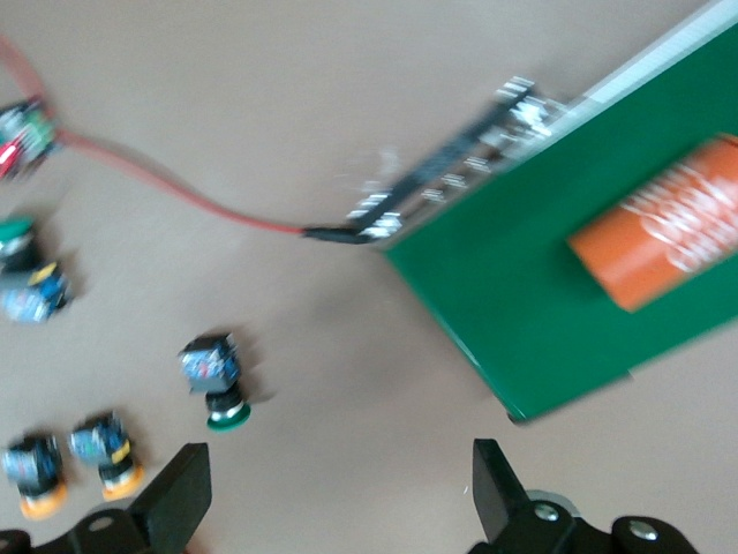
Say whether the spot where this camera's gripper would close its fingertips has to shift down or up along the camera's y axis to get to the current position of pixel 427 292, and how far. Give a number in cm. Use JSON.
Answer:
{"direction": "up", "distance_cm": 5.6}

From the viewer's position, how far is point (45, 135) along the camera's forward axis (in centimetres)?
31.5

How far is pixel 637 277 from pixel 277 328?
261 mm

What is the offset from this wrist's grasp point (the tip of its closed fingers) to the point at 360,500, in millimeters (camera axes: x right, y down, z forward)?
(-2, 154, 276)

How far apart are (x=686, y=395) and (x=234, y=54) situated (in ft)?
1.368

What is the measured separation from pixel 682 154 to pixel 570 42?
0.097 metres

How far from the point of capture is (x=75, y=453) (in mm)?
421

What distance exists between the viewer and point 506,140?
0.247 metres

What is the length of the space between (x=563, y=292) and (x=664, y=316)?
0.058 m

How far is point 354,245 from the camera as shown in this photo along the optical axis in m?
0.332

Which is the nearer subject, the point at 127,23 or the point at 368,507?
the point at 127,23

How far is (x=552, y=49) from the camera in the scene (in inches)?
10.41

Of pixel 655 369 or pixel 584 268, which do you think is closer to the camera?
pixel 584 268

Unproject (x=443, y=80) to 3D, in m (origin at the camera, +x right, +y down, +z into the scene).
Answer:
(0.044, -0.126, 0.279)

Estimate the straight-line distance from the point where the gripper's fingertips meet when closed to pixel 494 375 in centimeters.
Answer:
14.8

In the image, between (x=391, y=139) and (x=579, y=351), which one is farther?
(x=391, y=139)

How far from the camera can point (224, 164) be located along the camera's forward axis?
318mm

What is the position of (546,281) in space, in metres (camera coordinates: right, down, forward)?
(0.098, -0.001, 0.253)

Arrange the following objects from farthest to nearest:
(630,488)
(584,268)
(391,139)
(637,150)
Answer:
(630,488) → (391,139) → (584,268) → (637,150)

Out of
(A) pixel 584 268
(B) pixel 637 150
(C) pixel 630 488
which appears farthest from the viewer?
(C) pixel 630 488

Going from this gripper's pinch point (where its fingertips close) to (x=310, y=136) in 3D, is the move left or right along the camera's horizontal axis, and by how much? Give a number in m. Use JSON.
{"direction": "left", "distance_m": 0.032}

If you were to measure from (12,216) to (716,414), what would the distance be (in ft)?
1.927

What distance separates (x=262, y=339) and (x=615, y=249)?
27.2cm

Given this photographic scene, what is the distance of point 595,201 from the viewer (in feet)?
0.761

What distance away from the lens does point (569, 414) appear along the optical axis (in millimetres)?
371

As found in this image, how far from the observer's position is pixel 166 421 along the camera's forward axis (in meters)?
0.431

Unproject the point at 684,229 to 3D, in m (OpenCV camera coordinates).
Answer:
(0.151, -0.026, 0.214)
